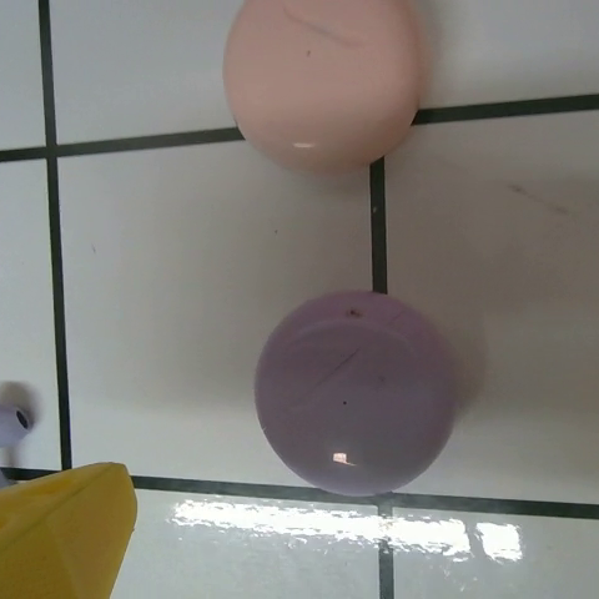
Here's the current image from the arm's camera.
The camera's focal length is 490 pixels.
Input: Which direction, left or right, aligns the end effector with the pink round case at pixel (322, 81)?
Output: left
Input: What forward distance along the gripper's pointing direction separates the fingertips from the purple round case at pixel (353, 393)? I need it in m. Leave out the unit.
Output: 0.024
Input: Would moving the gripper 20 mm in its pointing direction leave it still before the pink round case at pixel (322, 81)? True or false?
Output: True
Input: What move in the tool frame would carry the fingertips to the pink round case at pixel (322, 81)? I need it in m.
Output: left: 0.011, up: 0.068, forward: 0.053
